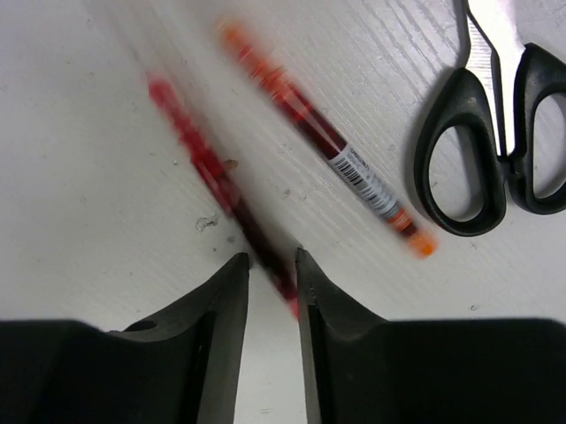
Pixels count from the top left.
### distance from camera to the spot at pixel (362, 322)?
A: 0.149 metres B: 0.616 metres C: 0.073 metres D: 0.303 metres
C: 0.073 metres

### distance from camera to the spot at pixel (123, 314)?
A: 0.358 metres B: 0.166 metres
B: 0.166 metres

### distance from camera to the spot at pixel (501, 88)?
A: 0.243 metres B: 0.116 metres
B: 0.116 metres

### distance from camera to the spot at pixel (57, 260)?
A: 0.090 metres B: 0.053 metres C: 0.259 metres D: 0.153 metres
D: 0.153 metres

